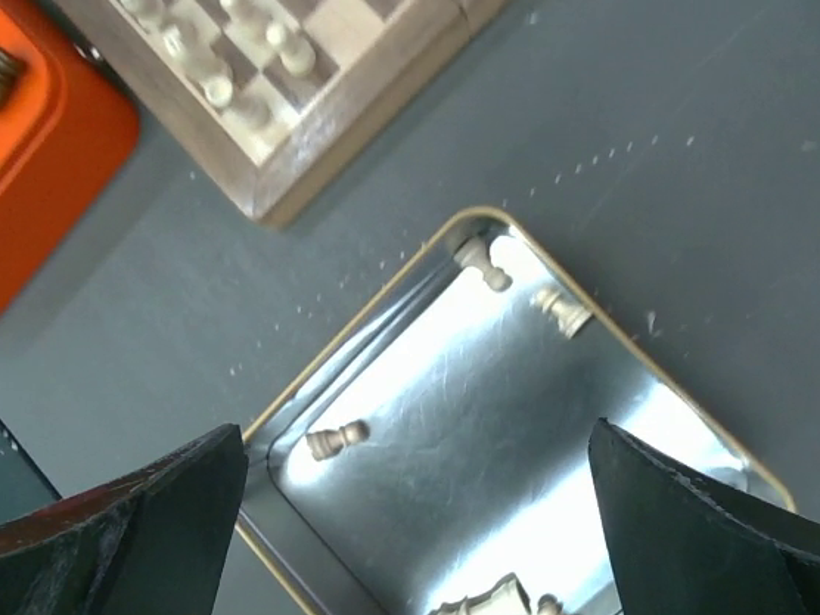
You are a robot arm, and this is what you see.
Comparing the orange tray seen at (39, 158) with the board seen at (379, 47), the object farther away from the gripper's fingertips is the orange tray.
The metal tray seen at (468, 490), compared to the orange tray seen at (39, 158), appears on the right side in the image.
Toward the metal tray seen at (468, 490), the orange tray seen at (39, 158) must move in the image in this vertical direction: down.
